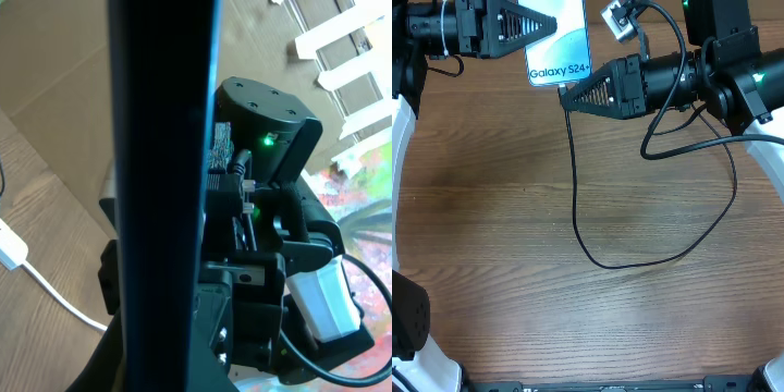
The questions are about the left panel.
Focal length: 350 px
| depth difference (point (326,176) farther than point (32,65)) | 0.191 metres |
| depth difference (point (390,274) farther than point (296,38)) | 0.314 metres |
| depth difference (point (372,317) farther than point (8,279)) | 0.586 metres |
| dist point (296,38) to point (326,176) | 0.389 metres |
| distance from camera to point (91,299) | 0.800 metres |
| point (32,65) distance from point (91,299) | 0.600 metres |
